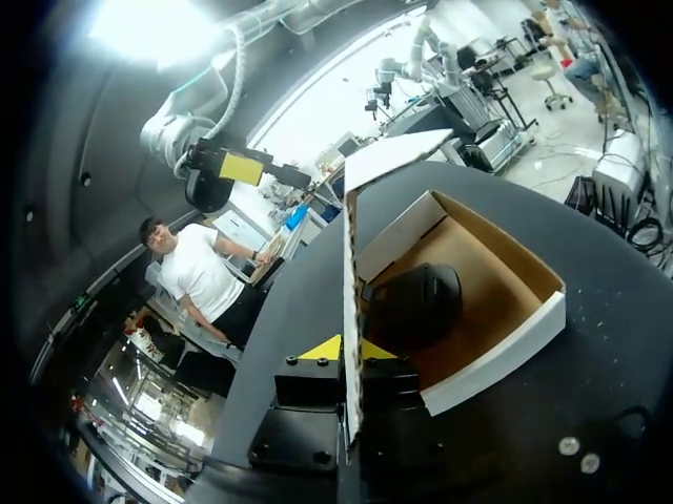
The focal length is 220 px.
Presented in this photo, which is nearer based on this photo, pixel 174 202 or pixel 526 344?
pixel 526 344

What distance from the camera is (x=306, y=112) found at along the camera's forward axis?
3.67 metres

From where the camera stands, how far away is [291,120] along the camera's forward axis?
3.75 metres

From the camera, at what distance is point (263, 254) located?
5.013 ft

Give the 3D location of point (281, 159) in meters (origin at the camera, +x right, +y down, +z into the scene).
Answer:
(-1.381, -2.141, 4.221)

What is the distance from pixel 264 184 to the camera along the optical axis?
4548 millimetres

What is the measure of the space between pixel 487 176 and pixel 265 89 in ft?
15.06

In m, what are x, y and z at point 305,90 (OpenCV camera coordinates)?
(-0.797, -3.298, 3.339)

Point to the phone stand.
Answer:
[415, 305]

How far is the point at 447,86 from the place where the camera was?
47.71 inches

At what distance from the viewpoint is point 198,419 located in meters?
2.54

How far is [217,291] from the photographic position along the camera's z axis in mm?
1222

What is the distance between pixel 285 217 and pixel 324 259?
4.35m

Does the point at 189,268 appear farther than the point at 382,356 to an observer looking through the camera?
Yes

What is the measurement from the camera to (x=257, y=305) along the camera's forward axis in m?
1.38

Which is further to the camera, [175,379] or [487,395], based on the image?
[175,379]

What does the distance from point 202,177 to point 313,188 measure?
170.28 inches

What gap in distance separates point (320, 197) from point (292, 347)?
13.605 ft
